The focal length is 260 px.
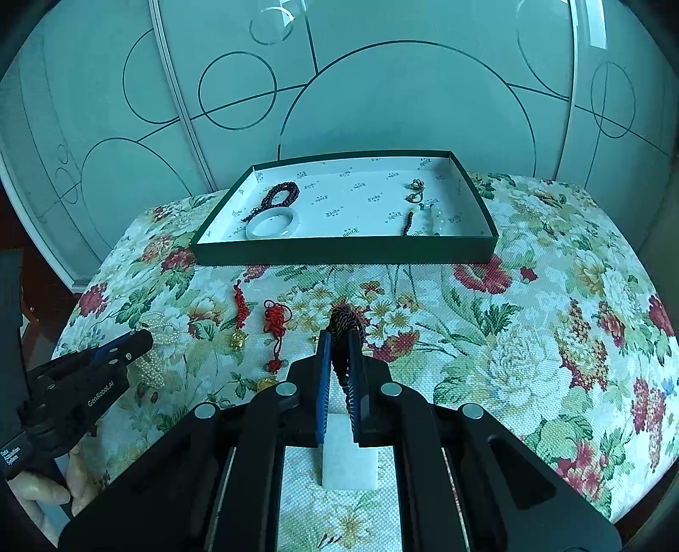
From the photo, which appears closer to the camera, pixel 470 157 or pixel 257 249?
pixel 257 249

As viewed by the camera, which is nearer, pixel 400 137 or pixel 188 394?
pixel 188 394

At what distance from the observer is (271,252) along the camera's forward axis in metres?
0.26

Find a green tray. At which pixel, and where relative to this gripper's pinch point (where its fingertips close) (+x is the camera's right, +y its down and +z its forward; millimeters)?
(339, 254), offset (-1, -55, 122)

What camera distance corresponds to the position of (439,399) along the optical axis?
0.523ft

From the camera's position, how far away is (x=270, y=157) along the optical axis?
0.43m

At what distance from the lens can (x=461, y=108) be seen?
0.33 meters

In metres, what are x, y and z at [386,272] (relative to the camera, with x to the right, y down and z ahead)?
(0.044, -0.001, 0.248)

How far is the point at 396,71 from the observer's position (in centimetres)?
30.4

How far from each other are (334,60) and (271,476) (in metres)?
0.45

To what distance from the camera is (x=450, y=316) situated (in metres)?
0.20

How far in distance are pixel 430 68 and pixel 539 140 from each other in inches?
9.66

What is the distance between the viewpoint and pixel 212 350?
211 millimetres

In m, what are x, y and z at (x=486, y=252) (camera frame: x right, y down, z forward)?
(0.142, -0.021, 0.224)

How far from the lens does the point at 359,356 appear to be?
9.8cm

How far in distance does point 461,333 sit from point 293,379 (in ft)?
0.51

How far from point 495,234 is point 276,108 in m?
0.38

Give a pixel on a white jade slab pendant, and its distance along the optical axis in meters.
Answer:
[349,463], 0.138 meters

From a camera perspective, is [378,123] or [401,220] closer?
[401,220]
